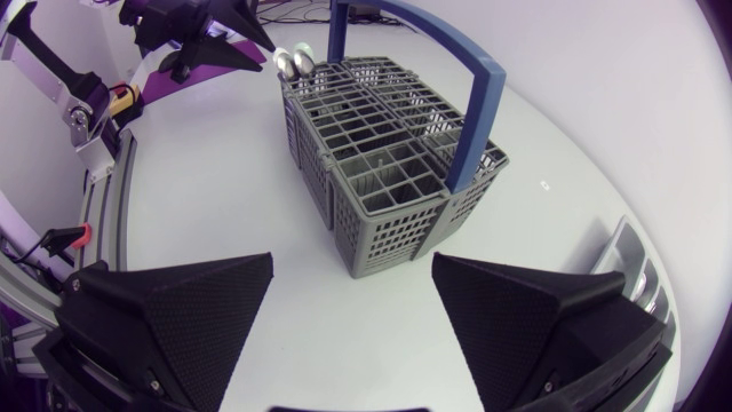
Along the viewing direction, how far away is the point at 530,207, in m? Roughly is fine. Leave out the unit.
0.32
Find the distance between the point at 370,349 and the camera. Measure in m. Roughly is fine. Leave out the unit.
0.21
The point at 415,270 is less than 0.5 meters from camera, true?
Yes
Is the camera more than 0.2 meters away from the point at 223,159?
Yes
